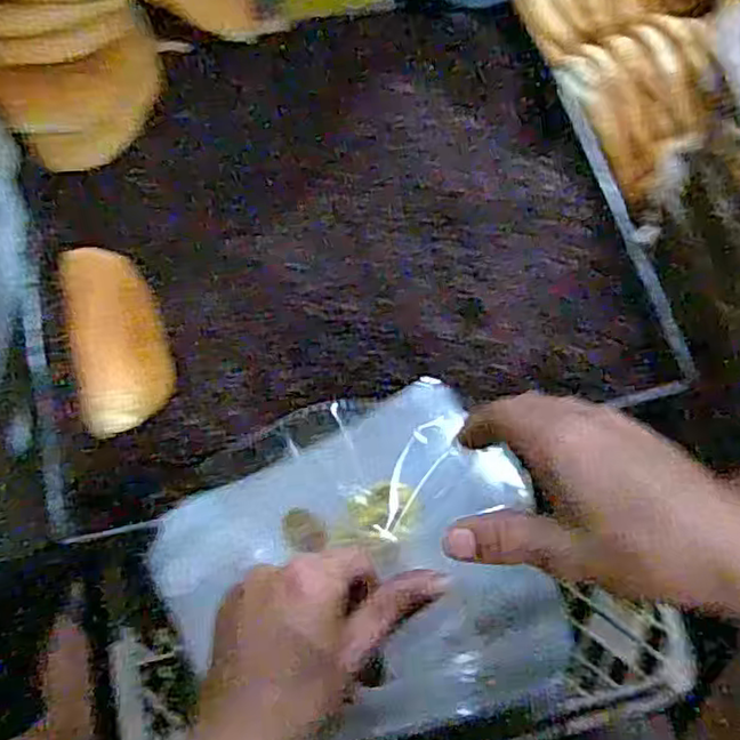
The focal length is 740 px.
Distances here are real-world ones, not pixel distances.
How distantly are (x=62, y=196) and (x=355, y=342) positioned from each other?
0.888ft

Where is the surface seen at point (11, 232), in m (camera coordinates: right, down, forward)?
(-0.276, -0.103, 0.572)

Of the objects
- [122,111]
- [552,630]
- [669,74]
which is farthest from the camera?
[669,74]

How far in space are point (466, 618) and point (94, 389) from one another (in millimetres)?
303

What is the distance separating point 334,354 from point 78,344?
0.185m

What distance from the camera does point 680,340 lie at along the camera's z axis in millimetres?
543

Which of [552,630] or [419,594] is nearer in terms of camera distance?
[419,594]

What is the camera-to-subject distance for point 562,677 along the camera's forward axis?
518 millimetres

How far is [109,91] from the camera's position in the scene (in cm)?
62.9

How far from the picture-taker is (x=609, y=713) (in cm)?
51.0

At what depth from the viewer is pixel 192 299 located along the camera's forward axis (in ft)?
1.920

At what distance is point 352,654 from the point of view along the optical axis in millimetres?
335

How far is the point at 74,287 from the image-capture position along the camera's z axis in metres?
0.523

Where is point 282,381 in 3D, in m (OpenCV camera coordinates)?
(-0.068, 0.012, 0.563)

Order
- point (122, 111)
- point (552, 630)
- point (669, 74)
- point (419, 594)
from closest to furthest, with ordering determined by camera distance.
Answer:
point (419, 594), point (552, 630), point (122, 111), point (669, 74)

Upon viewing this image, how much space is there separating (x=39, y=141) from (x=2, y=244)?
9.8 centimetres

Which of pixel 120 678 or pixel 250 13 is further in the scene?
pixel 250 13

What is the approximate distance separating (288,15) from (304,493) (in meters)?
0.427

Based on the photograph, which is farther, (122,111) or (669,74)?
(669,74)

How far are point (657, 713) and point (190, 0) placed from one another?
0.662m

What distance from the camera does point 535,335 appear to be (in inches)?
22.37

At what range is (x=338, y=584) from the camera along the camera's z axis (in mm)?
336

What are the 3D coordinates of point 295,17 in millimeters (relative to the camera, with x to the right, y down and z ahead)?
(-67, -306, 665)
